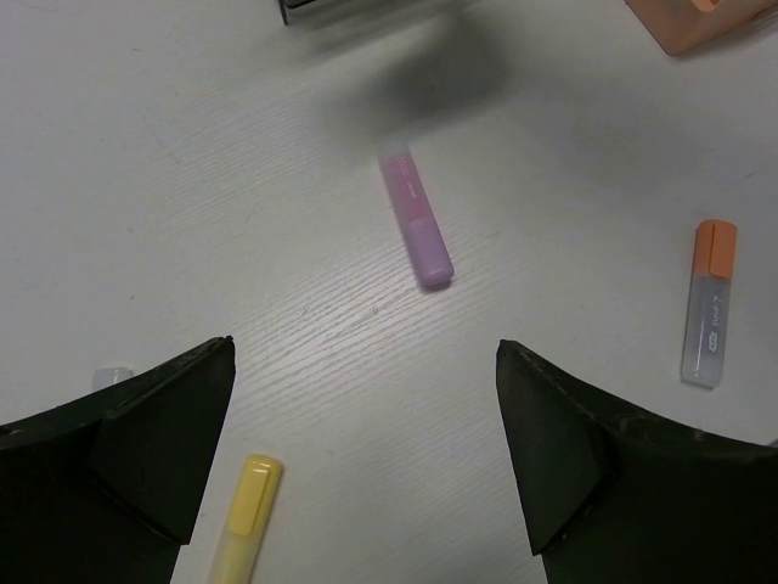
### If the yellow highlighter @ (258, 483) were slid straight up to the top edge of the photo, would it still be in the right half?
no

### From the camera's viewpoint, should the yellow highlighter @ (258, 483) be moved left or right to close the sideways gap to the purple highlighter @ (428, 252)?
right

